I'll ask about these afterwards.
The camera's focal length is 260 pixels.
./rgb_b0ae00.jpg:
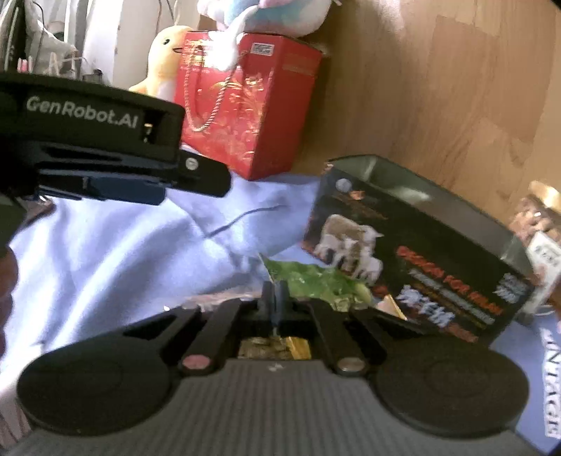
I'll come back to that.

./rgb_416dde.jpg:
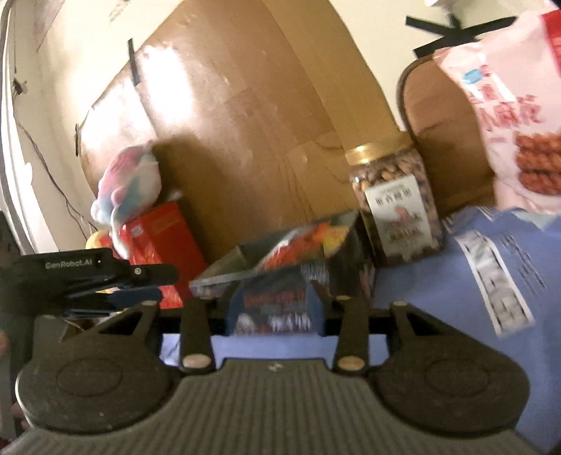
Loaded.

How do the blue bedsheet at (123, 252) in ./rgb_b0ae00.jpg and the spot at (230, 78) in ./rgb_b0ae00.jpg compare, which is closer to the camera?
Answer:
The blue bedsheet at (123, 252) in ./rgb_b0ae00.jpg.
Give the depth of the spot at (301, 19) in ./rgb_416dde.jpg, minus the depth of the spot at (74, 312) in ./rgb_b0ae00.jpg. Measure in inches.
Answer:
6.8 in.
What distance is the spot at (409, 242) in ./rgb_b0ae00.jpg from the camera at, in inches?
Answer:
6.8 in.
